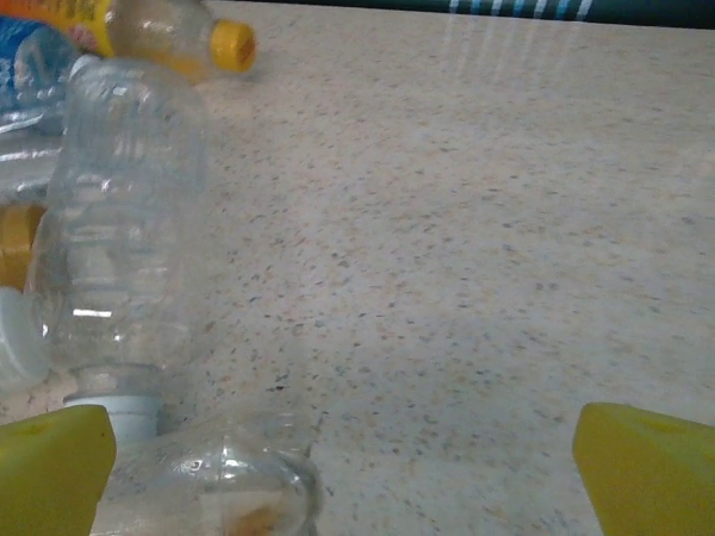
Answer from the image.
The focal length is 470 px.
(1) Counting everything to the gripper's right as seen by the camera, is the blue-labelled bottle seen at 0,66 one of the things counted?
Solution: no
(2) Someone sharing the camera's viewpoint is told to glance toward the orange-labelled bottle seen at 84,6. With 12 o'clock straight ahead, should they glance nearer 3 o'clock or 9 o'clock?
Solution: 9 o'clock
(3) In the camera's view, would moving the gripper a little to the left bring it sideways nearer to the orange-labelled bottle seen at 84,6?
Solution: yes
